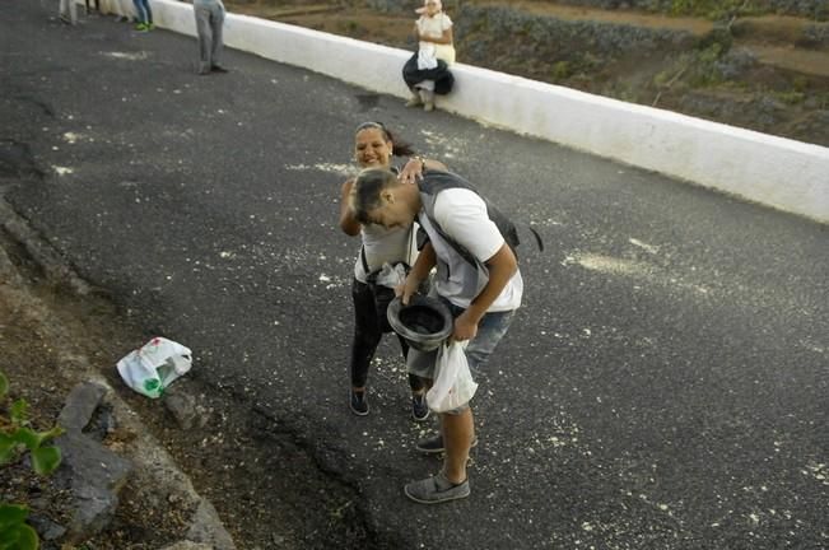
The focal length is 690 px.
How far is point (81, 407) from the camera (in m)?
3.230
